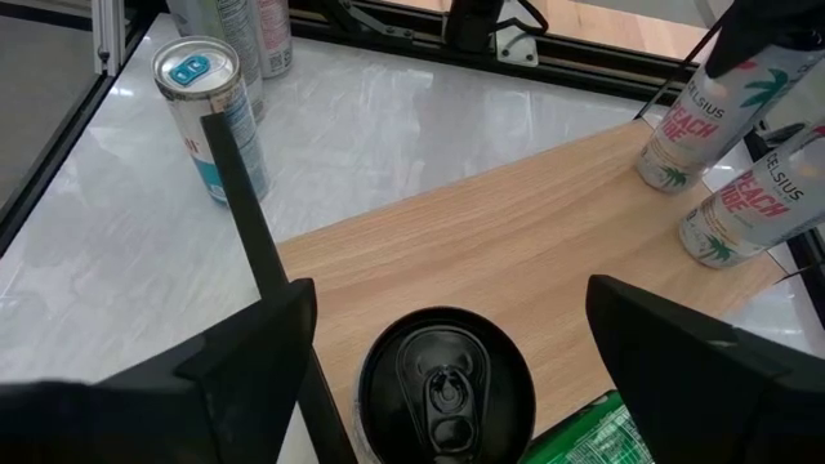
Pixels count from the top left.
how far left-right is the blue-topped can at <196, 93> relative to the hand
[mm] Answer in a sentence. The off-center distance of the blue-topped can at <196, 93> from the gripper centerline is 142 millimeters to the left.
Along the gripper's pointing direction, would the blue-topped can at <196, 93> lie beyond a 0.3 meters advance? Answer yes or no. No.
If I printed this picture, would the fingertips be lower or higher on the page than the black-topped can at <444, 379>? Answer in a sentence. In the picture, the fingertips appear higher than the black-topped can at <444, 379>.
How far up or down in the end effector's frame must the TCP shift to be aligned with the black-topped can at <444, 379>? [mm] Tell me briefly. You'd move 33 millimeters down.
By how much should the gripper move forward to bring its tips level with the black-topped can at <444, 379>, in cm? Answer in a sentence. Only counting the approach direction, the black-topped can at <444, 379> is forward of the fingertip plane by 1 centimeter.
